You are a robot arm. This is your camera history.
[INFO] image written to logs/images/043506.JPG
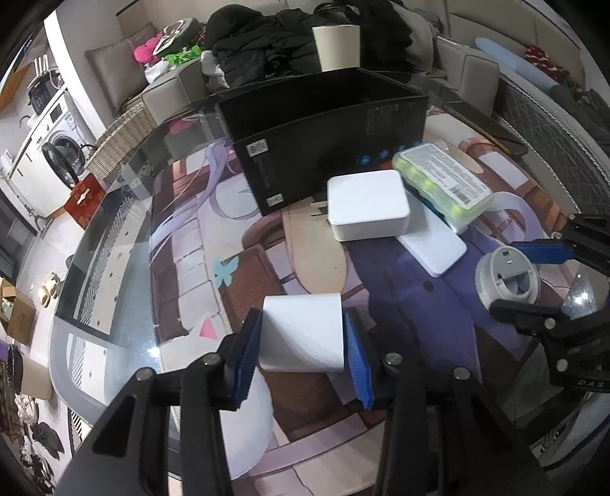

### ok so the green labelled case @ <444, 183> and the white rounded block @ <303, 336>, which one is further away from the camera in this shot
The green labelled case is farther.

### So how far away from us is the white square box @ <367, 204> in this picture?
Depth: 15.0cm.

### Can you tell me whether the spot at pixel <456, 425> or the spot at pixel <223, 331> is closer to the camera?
The spot at pixel <456, 425> is in front.

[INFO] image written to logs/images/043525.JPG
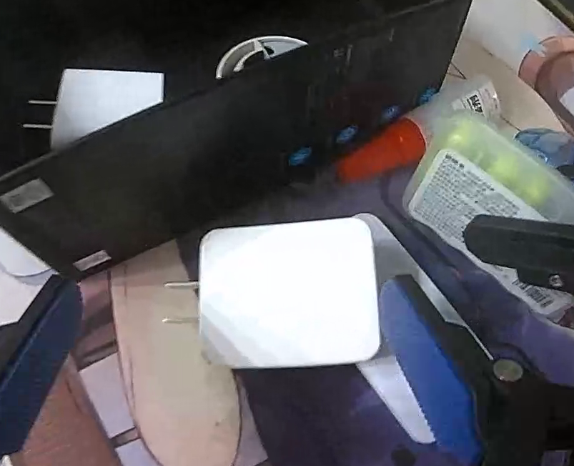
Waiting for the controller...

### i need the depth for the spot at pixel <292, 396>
I'd say 14.7cm.

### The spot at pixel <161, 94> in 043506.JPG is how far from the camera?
Its depth is about 56.5cm.

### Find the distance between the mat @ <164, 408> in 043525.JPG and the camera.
I'd say 14.3cm.

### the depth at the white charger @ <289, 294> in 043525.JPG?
Roughly 13.2cm.

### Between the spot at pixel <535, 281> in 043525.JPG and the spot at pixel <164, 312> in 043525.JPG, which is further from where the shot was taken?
It's the spot at pixel <164, 312> in 043525.JPG.

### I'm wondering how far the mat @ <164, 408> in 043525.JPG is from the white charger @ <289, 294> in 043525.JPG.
Around 6.2cm.

